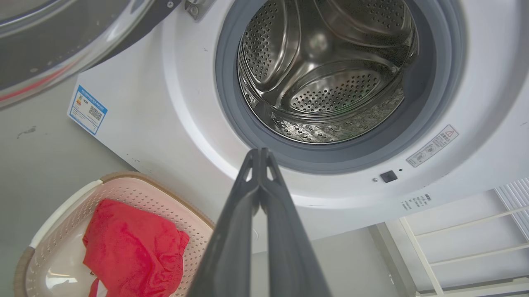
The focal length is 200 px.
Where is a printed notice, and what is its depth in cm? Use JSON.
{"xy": [449, 134], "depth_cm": 29.9}
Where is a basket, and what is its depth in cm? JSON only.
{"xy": [52, 273], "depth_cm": 32.7}
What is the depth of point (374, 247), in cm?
139.6
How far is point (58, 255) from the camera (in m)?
0.342
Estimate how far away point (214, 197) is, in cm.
48.2
